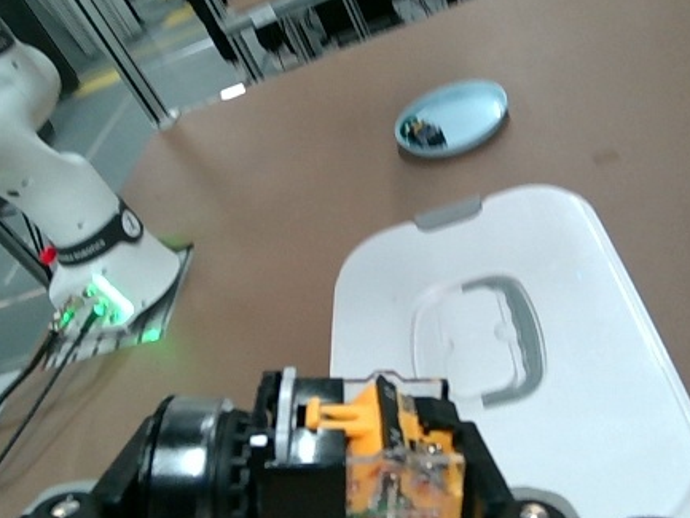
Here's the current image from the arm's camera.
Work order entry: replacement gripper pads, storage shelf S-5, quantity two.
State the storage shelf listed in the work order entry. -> Shelf S-5
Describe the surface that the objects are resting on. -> The objects are resting on a plain brown tabletop.
Determine the distance from the white box at (529, 346) to pixel (584, 333). Report lengths in inches. -> 1.4
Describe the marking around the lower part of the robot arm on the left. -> A dark band with pale lettering
Could you work out the distance between pixel (193, 466) and pixel (168, 129), in inches? -> 56.3
Now find how far the point at (375, 482) is from pixel (47, 416). Report lengths in inches. -> 33.4
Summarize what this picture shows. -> A wrist or gripper camera view shows a brown table with a white lidded container, a small light blue oval object and a white robot arm with glowing green lights, with black and orange gripper hardware in the foreground.
